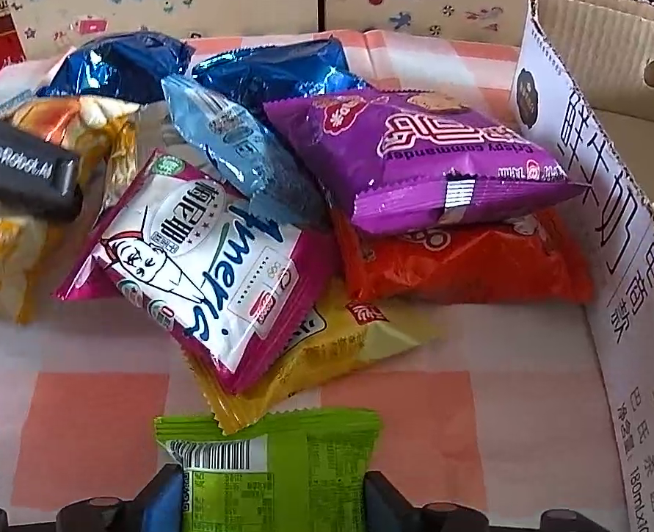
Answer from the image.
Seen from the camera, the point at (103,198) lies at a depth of 22 centimetres.
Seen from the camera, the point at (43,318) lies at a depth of 21 centimetres.
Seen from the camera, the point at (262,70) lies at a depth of 25 centimetres.
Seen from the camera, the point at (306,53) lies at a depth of 26 centimetres.
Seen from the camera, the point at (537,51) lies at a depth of 27 centimetres.
